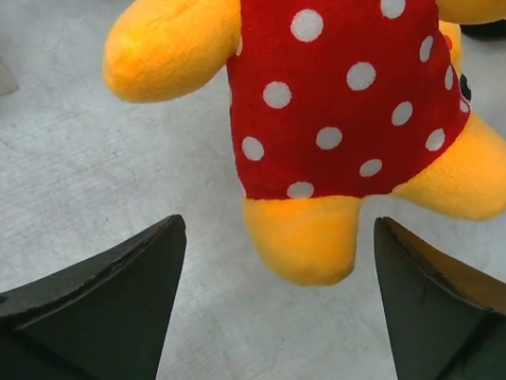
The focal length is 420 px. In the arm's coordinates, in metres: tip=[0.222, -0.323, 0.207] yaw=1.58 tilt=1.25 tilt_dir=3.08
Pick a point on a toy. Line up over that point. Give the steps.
Toy: at (319, 12)
Going straight down, the gripper lands at: (280, 224)
Offset right in the image ≈ -0.002 m
Offset up in the image ≈ 0.039 m
Image right, in the arm's axes = (cos(yaw), sin(yaw)) = (cos(1.58), sin(1.58)) = (-0.009, 1.000)
Image up, in the arm's axes = (-sin(yaw), cos(yaw)) = (-1.000, -0.009)
Move = offset right × image right + offset up × image up = -0.002 × (-0.009, 1.000) + 0.039 × (-1.000, -0.009) = (-0.039, -0.002) m
Target = tip + move = (0.222, -0.323) + (-0.039, -0.002) = (0.183, -0.325) m
Distance to move = √((-0.039)² + (-0.002)²) = 0.039 m
Lined up already (within 0.02 m)? 0.039 ≥ 0.02, so no
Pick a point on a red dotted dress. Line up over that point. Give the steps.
Red dotted dress: at (347, 102)
Going straight down, the gripper lands at: (280, 224)
Offset right in the image ≈ 0.010 m
Offset up in the image ≈ 0.023 m
Image right, in the arm's axes = (cos(yaw), sin(yaw)) = (cos(1.58), sin(1.58)) = (-0.009, 1.000)
Image up, in the arm's axes = (-sin(yaw), cos(yaw)) = (-1.000, -0.009)
Move = offset right × image right + offset up × image up = 0.010 × (-0.009, 1.000) + 0.023 × (-1.000, -0.009) = (-0.023, 0.010) m
Target = tip + move = (0.222, -0.323) + (-0.023, 0.010) = (0.199, -0.313) m
Distance to move = √((-0.023)² + 0.010²) = 0.025 m
Lined up already (within 0.02 m)? 0.025 ≥ 0.02, so no
